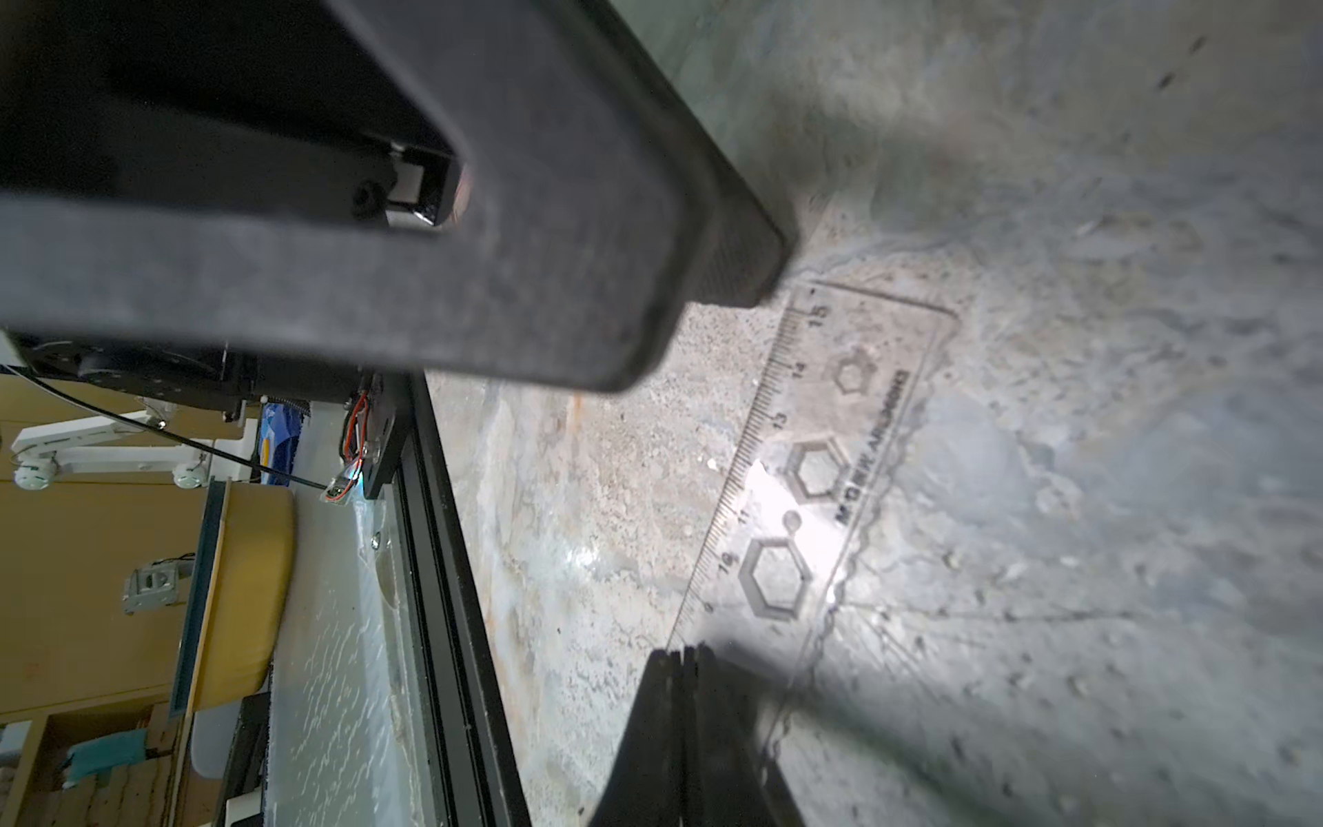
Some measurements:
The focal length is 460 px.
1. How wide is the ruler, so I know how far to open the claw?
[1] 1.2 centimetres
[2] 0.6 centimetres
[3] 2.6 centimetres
3
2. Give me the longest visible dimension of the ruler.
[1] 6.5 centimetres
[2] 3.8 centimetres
1
